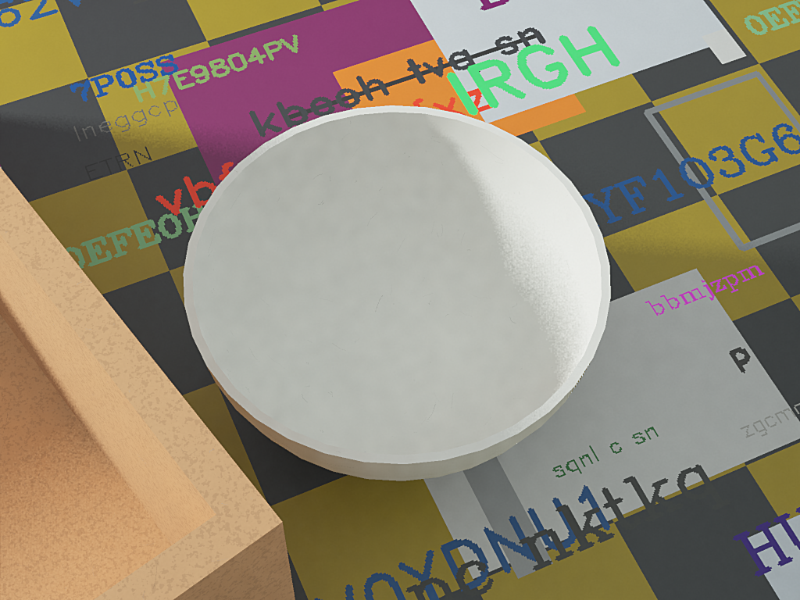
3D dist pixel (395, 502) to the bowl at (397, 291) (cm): 8.4
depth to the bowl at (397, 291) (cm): 49.7
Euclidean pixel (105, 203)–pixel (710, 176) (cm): 24.3
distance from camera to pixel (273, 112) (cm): 54.8
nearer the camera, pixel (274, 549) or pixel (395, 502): pixel (274, 549)
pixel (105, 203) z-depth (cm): 52.2
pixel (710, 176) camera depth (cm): 53.3
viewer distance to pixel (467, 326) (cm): 48.9
